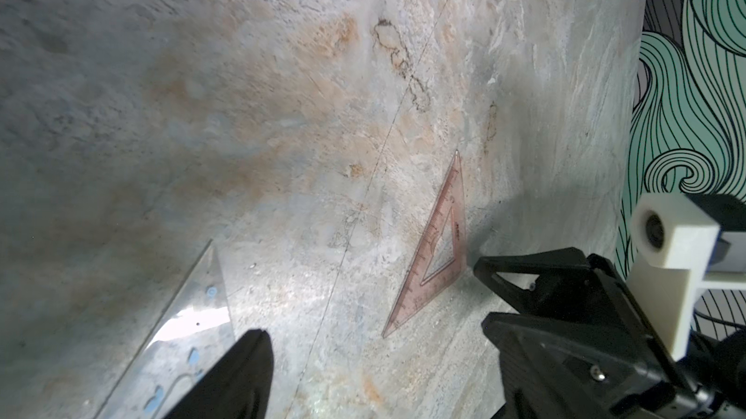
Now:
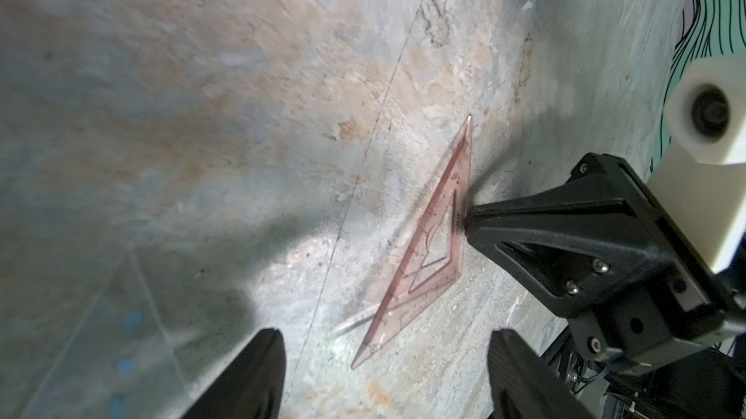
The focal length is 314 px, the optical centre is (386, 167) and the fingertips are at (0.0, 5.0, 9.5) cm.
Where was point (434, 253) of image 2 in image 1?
[420, 273]
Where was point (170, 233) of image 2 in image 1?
[239, 234]
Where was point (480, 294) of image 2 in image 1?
[460, 314]
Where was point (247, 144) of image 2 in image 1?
[290, 177]
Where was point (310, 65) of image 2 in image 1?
[333, 126]
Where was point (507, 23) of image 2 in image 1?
[475, 94]
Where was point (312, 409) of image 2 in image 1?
[319, 392]
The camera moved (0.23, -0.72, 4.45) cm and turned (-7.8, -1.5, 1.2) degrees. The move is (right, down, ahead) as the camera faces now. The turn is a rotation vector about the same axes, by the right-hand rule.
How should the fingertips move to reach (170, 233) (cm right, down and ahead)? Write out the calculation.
Match in image 1: (239, 234)
Lens distortion: small
Without the rotation = (239, 234) rotated by (7.8, 1.5, -1.2) degrees = (253, 193)
Shift in x = 253 - 170 = 83 px
Pixels from centre = 253 - 386 = -133 px
Depth = (focal length * move right - pixels from centre * move ahead) / shift = (314 * 0.23 - (-133) * 4.45) / 83 = (72.22 - (-591.85)) / 83 = 664.07 / 83 = 8.0 cm
Right of the camera = (x - centre x) * depth / focal length = (170 - 386) * 8.0 / 314 = -5.5 cm
Down from the camera = (y - centre y) * depth / focal length = (233 - 167) * 8.0 / 314 = 1.7 cm
From the fingertips = (right, down, depth) - fingertips = (-5.5, 1.7, 8.0) - (0.0, 5.0, 9.5) = (-5.5, -3.3, -1.5) cm
Would closing now pinch that exact spot? no
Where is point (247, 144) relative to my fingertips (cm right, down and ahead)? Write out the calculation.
Match in image 1: (290, 177)
Lens distortion: small
Without the rotation = (290, 177) rotated by (7.8, 1.5, -1.2) degrees = (298, 136)
Shift in x = 298 - 247 = 51 px
Pixels from centre = 298 - 386 = -88 px
Depth = (focal length * move right - pixels from centre * move ahead) / shift = (314 * 0.23 - (-88) * 4.45) / 51 = (72.22 - (-391.6)) / 51 = 463.82 / 51 = 9.1 cm
Right of the camera = (x - centre x) * depth / focal length = (247 - 386) * 9.1 / 314 = -4.0 cm
Down from the camera = (y - centre y) * depth / focal length = (144 - 167) * 9.1 / 314 = -0.7 cm
From the fingertips = (right, down, depth) - fingertips = (-4.0, -0.7, 9.1) - (0.0, 5.0, 9.5) = (-4.0, -5.7, -0.4) cm
Would closing now pinch that exact spot? no
